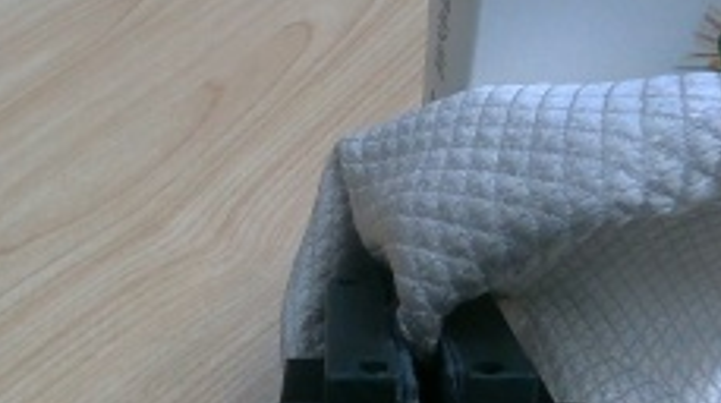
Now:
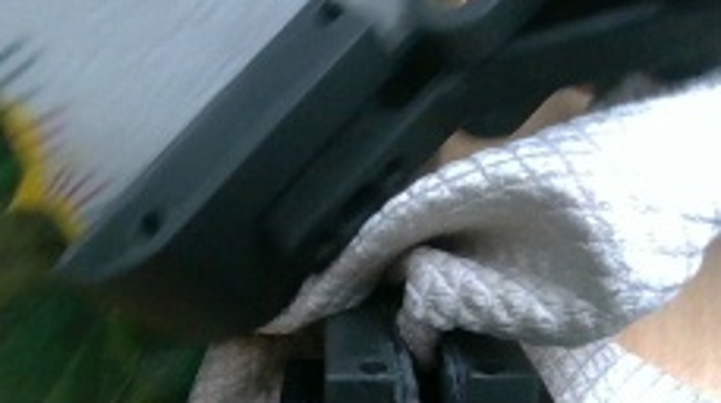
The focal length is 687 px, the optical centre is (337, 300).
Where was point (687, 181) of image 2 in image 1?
out of view
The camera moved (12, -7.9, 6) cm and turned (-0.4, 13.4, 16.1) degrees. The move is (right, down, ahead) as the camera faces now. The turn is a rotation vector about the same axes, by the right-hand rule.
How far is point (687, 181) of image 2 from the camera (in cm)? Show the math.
Same point in image 1: out of view, so can't triangulate
Estimated depth ~ 7.3 cm
